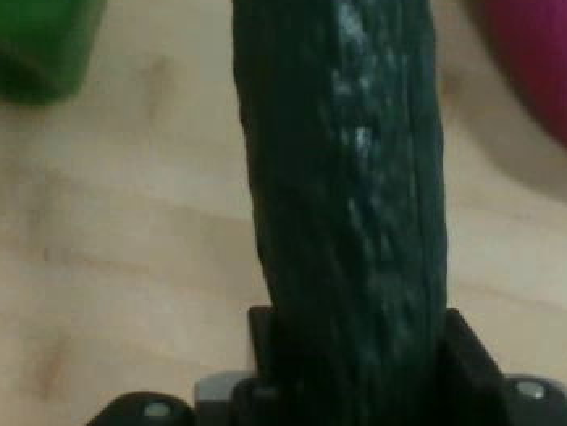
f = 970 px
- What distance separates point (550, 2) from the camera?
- Approx. 12.5 inches.
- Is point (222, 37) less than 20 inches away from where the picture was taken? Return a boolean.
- True
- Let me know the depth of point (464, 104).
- Approx. 13.4 inches.
